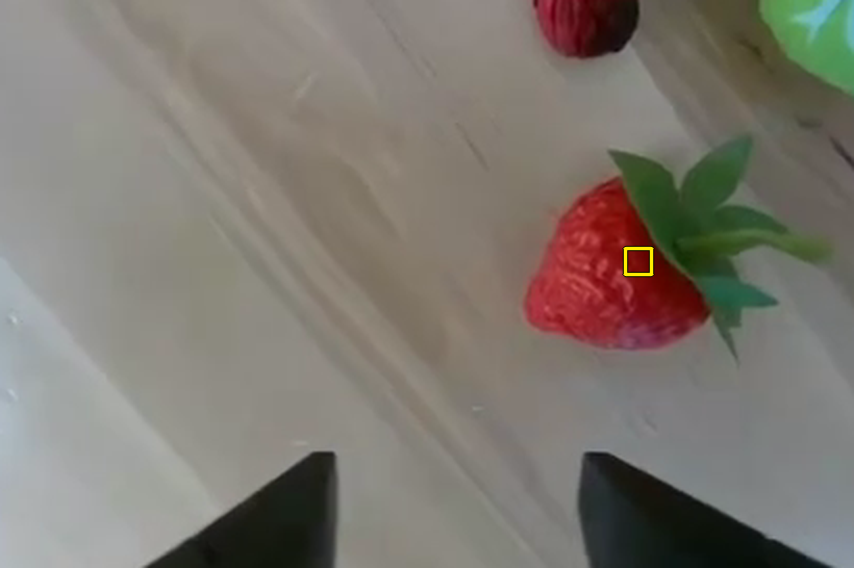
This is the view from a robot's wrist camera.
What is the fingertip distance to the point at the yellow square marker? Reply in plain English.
Distance from the fingertips to the point at the yellow square marker: 4.7 centimetres.
